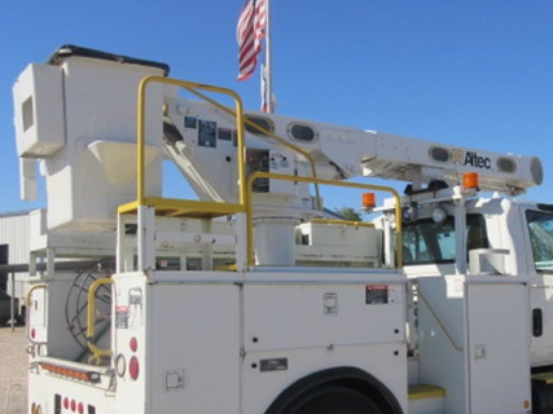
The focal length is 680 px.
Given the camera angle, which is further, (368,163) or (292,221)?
(368,163)

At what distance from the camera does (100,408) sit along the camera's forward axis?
4388 mm

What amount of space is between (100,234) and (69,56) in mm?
1627

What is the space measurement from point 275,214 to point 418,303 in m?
1.53

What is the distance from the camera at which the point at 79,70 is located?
4736 mm

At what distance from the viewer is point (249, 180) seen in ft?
14.3

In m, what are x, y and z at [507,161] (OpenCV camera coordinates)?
(2.52, -0.51, 7.22)

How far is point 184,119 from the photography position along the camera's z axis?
5189 mm

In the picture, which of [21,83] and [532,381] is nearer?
[21,83]

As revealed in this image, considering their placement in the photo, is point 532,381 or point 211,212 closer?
point 211,212

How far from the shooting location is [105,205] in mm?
4726

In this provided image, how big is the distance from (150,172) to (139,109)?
0.57 meters

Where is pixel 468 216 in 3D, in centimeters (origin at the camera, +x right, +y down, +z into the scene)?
(186, 9, 641)

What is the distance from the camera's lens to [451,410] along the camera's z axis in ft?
17.5

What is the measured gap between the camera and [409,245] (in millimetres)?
6762

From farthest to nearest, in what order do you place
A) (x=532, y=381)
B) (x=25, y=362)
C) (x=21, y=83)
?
1. (x=25, y=362)
2. (x=532, y=381)
3. (x=21, y=83)

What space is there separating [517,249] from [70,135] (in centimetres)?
399

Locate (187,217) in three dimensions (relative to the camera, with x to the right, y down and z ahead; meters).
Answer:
(-0.62, 0.08, 4.84)

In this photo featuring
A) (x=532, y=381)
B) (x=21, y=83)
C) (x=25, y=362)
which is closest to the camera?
(x=21, y=83)

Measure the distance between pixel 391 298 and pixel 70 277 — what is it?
2.67 metres

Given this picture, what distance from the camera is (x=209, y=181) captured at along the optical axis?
5.29 meters

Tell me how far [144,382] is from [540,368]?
14.7 feet

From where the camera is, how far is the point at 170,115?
517 cm
